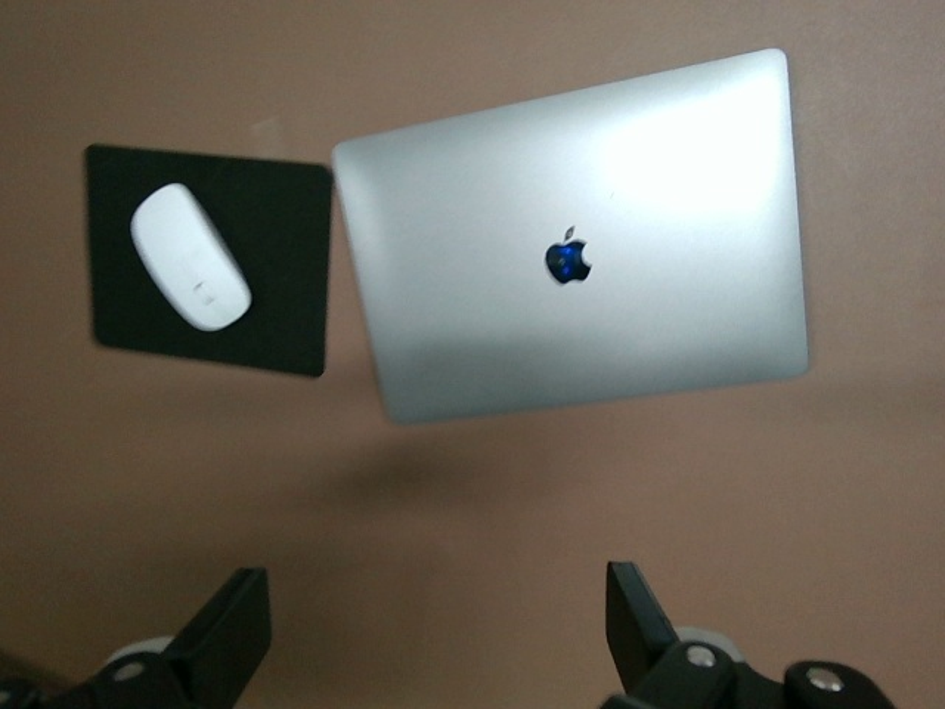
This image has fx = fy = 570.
How wide does the silver laptop measure? Tell me briefly.
The silver laptop is roughly 8.2 inches across.
How far away does the silver laptop sit from the point where this was shot? Answer in a sentence.
The camera is separated from the silver laptop by 15.3 inches.
How far back from the lens is the white mouse? Answer in a sentence.
The photo places the white mouse at a depth of 16.7 inches.
wondering how long the silver laptop is
Answer in a sentence.
The true length of the silver laptop, not its pixel size, is 11.7 inches.
Tell me the actual length of the white mouse. Tell me briefly.
Tip to tip, the white mouse measures about 4.4 inches.
